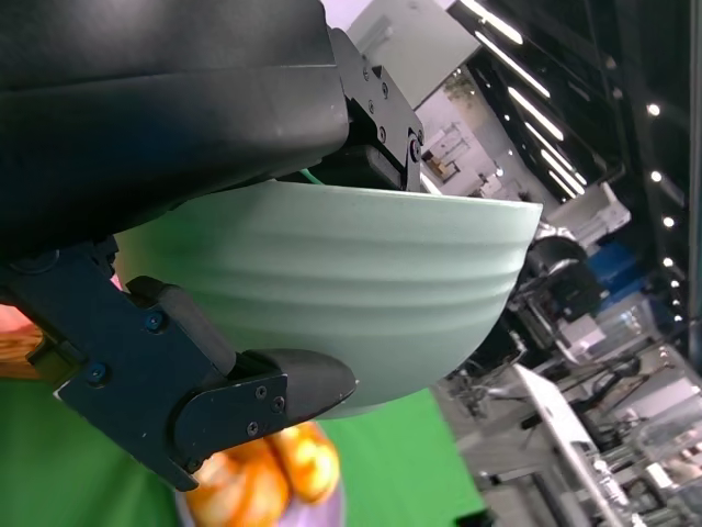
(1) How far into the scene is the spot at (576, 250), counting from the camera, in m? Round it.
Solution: Roughly 1.88 metres.
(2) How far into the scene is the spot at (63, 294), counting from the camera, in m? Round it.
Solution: Roughly 0.06 metres.
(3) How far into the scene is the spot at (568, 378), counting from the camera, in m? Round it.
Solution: Roughly 4.62 metres.
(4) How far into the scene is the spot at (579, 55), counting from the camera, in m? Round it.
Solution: Roughly 4.97 metres.
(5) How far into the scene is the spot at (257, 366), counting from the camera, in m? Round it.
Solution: Roughly 0.09 metres.
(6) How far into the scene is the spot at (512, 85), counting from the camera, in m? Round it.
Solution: Roughly 5.62 metres.
